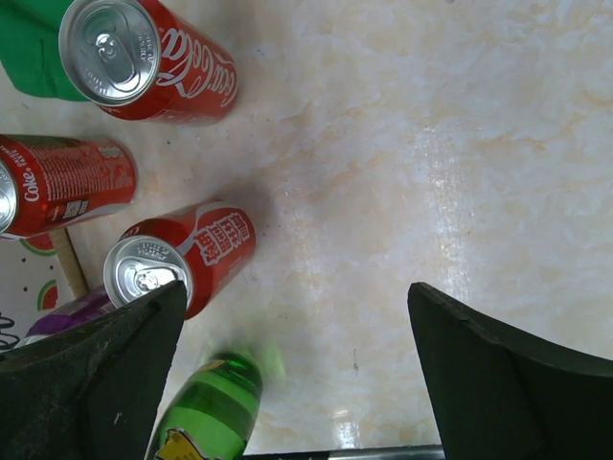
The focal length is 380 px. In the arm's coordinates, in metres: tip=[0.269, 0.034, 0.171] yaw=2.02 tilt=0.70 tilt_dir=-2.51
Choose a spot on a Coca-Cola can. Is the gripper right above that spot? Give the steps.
Coca-Cola can: pixel (198, 244)
Going straight down, the gripper lands at: (330, 222)
Gap right in the picture ≈ -0.067 m
Gap up in the picture ≈ 0.000 m
Picture right, in the arm's axes = (cos(yaw), sin(yaw)) = (cos(2.02), sin(2.02)) = (-0.434, 0.901)
Picture up, in the arm's axes = (-sin(yaw), cos(yaw)) = (-0.901, -0.434)
Move = gap right * picture right + gap up * picture up = -0.067 * (-0.434, 0.901) + 0.000 * (-0.901, -0.434) = (0.029, -0.060) m
Goal = tip + move = (0.269, 0.034) + (0.029, -0.060) = (0.298, -0.026) m
Length of the move = sqrt(0.029^2 + (-0.060)^2) = 0.067 m
Lined up (within 0.02 m)? 0.067 >= 0.02, so no
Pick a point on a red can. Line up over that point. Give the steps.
Red can: pixel (58, 181)
Going straight down, the gripper lands at: (330, 222)
Gap right in the picture ≈ -0.162 m
Gap up in the picture ≈ 0.035 m
Picture right, in the arm's axes = (cos(yaw), sin(yaw)) = (cos(2.02), sin(2.02)) = (-0.434, 0.901)
Picture up, in the arm's axes = (-sin(yaw), cos(yaw)) = (-0.901, -0.434)
Move = gap right * picture right + gap up * picture up = -0.162 * (-0.434, 0.901) + 0.035 * (-0.901, -0.434) = (0.039, -0.161) m
Goal = tip + move = (0.269, 0.034) + (0.039, -0.161) = (0.308, -0.127) m
Length of the move = sqrt(0.039^2 + (-0.161)^2) = 0.166 m
Already lined up (within 0.02 m)? 0.166 >= 0.02, so no
